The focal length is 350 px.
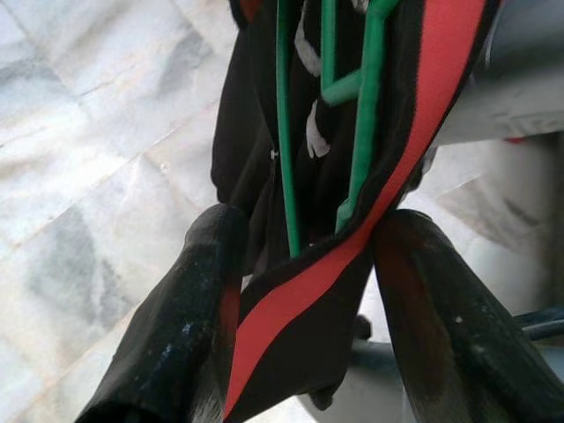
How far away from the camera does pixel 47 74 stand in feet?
2.611

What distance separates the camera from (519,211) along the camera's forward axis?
2.880ft

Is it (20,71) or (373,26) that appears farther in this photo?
(20,71)

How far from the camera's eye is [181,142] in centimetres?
79.1

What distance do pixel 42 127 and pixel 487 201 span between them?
1.050 metres

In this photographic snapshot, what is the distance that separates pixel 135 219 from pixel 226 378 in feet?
2.430

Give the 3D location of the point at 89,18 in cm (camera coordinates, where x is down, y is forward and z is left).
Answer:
(-46.6, 84.2, 46.9)

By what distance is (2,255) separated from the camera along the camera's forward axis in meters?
0.693

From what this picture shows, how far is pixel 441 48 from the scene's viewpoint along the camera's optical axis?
68 millimetres

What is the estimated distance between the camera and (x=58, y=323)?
2.220ft

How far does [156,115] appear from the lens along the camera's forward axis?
799mm

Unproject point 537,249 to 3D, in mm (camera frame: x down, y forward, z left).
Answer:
(91, 863, -618)

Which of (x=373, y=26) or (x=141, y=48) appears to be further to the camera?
(x=141, y=48)

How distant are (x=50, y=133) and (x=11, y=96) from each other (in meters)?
0.126

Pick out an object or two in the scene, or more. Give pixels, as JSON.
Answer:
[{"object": "green hanger", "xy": [287, 133]}]

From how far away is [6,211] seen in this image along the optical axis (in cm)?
71.5

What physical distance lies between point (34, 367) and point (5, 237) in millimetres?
262
